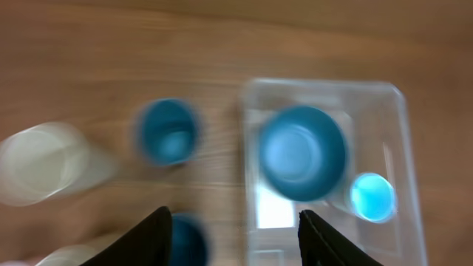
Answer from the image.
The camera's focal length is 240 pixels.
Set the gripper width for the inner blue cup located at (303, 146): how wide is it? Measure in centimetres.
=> 16.7
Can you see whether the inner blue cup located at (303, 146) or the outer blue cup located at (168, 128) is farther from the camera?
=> inner blue cup
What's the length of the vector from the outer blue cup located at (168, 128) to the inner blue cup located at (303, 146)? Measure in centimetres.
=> 26.4
